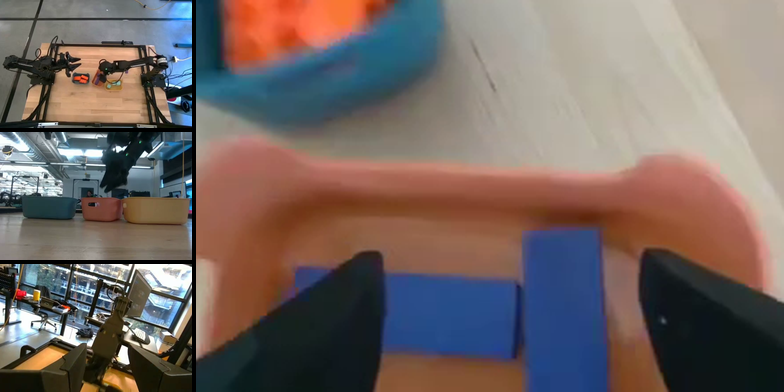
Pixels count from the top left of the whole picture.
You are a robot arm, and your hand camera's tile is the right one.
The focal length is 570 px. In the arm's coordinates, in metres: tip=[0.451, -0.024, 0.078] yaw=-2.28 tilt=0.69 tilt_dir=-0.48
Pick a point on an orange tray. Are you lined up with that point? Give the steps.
Orange tray: pixel (677, 208)
Where the gripper would land if it went straight down: (537, 302)
Gap right in the picture ≈ 0.039 m
Gap up in the picture ≈ 0.023 m
Picture right, in the arm's axes = (cos(yaw), sin(yaw)) = (cos(-2.28), sin(-2.28)) = (-0.651, -0.759)
Picture up, in the arm's axes = (-sin(yaw), cos(yaw)) = (0.759, -0.651)
Move = gap right × picture right + gap up × picture up = 0.039 × (-0.651, -0.759) + 0.023 × (0.759, -0.651) = (-0.008, -0.045) m
Target = tip + move = (0.451, -0.024) + (-0.008, -0.045) = (0.443, -0.069) m
Length of the move = √((-0.008)² + (-0.045)²) = 0.046 m
Lined up (within 0.02 m)? 0.046 ≥ 0.02, so no
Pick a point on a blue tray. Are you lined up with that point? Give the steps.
Blue tray: pixel (341, 64)
Where the gripper would land if it went straight down: (537, 302)
Gap right in the picture ≈ -0.052 m
Gap up in the picture ≈ 0.065 m
Picture right, in the arm's axes = (cos(yaw), sin(yaw)) = (cos(-2.28), sin(-2.28)) = (-0.651, -0.759)
Picture up, in the arm's axes = (-sin(yaw), cos(yaw)) = (0.759, -0.651)
Move = gap right × picture right + gap up × picture up = -0.052 × (-0.651, -0.759) + 0.065 × (0.759, -0.651) = (0.083, -0.003) m
Target = tip + move = (0.451, -0.024) + (0.083, -0.003) = (0.534, -0.027) m
Length of the move = √(0.083² + (-0.003)²) = 0.083 m
Lined up (within 0.02 m)? 0.083 ≥ 0.02, so no
